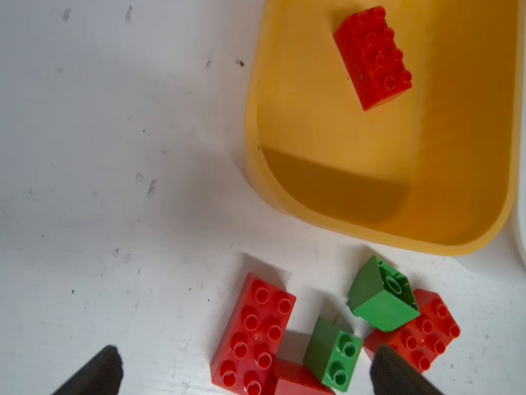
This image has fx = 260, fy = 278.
Tell me the distance from the viewpoint to the yellow tub. No need to be exact. Reply in plain English.
I'd estimate 21 centimeters.

Give the 3D distance separating the yellow tub at <402, 175> and the green brick at <332, 353>. No need to be exact. Reply in plain English.
Around 14 centimeters, point to point.

How wide does the hand have to open to take the green brick at <332, 353>? No need to be exact. Reply in plain English.
About 3 centimeters.

